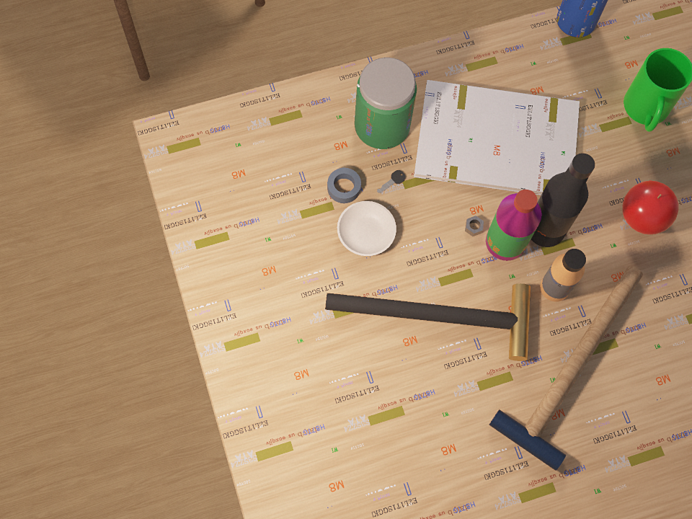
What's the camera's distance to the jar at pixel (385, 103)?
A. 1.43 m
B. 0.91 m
A.
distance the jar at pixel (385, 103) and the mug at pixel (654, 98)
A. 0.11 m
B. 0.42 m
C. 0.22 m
B.
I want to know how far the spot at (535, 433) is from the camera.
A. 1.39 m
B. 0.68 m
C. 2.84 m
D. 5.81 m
A.
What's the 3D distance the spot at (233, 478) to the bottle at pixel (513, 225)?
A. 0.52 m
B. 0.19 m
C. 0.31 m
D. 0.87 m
A.
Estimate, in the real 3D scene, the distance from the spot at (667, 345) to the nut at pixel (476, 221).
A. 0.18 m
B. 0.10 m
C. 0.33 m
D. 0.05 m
C.
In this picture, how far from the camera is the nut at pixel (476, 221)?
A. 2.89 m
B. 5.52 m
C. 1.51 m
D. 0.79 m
C.
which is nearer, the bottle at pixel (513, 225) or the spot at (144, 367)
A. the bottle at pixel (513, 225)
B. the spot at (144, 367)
A.
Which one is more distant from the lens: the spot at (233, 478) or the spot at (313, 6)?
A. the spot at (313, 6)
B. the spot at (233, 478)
A.
